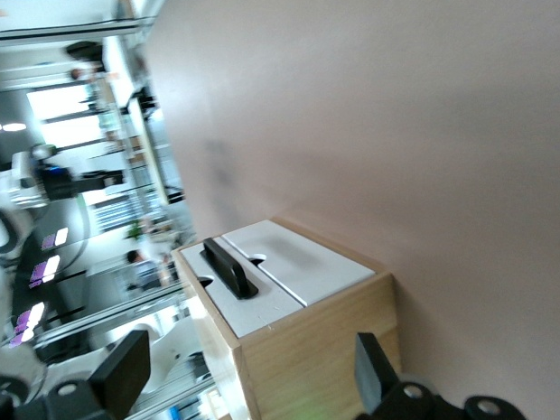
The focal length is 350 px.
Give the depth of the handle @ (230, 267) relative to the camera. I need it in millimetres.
433 mm

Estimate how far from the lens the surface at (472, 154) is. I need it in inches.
10.8 in

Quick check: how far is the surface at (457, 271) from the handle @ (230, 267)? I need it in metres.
0.252 m

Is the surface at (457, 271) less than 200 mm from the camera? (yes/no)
no

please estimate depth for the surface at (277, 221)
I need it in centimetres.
68.4 cm

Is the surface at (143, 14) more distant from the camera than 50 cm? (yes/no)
yes

